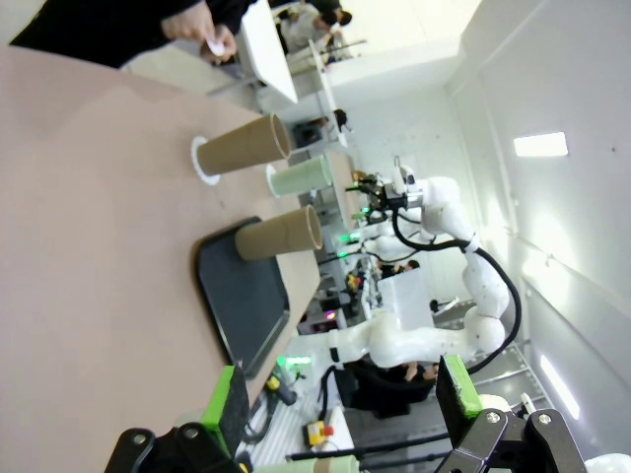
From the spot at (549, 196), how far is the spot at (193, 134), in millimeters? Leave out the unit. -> 3137
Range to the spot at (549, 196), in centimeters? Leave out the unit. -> 273.5
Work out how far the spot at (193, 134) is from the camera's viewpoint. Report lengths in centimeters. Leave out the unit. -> 64.0
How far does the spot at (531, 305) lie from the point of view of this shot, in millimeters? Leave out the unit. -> 3570
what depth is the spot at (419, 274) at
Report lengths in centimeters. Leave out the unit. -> 283.6
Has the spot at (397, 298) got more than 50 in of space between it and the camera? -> yes
